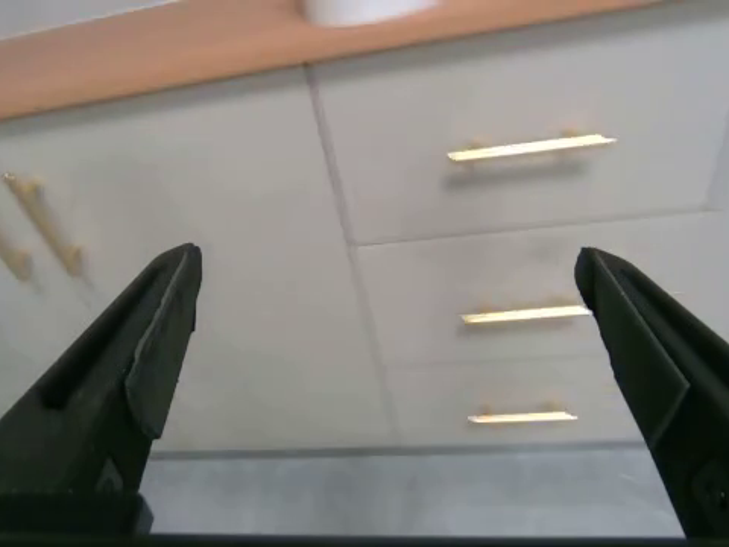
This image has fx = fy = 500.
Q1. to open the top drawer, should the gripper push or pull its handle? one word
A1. pull

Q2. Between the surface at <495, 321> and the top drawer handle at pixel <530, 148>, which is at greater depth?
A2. surface at <495, 321>

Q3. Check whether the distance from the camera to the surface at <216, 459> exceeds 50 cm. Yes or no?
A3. yes

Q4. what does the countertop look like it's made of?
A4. wood or wood-look laminate

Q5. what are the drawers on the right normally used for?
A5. they're used for storing things like utensils or other household items.

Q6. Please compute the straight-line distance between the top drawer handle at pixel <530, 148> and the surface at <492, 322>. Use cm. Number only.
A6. 23.3

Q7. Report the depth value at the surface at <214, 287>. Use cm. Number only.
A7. 65.5

